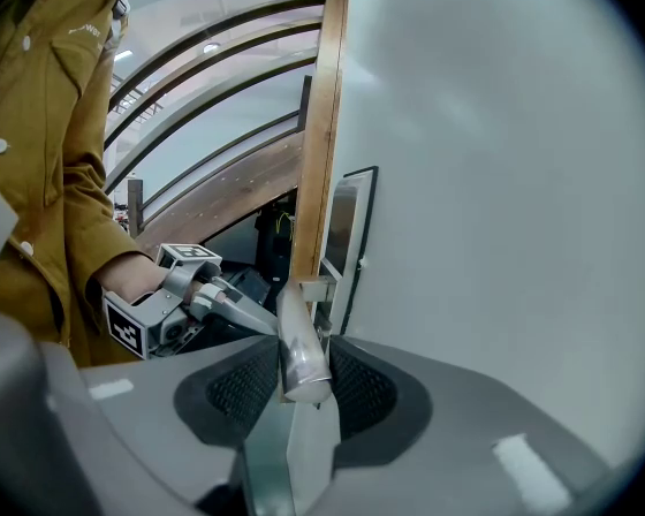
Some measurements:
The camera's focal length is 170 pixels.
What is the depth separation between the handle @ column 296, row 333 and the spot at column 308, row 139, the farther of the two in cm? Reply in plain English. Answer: How much farther the spot at column 308, row 139 is than the handle @ column 296, row 333 from the camera: 37.1 cm.
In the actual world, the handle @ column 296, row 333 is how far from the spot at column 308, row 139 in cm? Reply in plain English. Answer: The distance separating the handle @ column 296, row 333 and the spot at column 308, row 139 is roughly 56.5 cm.
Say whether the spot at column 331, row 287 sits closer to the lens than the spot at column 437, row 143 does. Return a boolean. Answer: False
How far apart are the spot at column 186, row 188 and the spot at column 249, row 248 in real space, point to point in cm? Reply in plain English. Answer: The distance of the spot at column 186, row 188 from the spot at column 249, row 248 is about 122.9 cm.
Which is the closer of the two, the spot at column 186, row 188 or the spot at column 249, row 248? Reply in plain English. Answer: Of the spot at column 186, row 188 and the spot at column 249, row 248, the one in front from the camera's view is the spot at column 249, row 248.
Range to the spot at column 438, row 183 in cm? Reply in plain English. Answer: In camera coordinates, the spot at column 438, row 183 has a depth of 8.2 cm.
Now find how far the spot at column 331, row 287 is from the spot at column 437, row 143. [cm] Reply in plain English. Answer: The spot at column 331, row 287 lies at a distance from the spot at column 437, row 143 of about 14.6 cm.
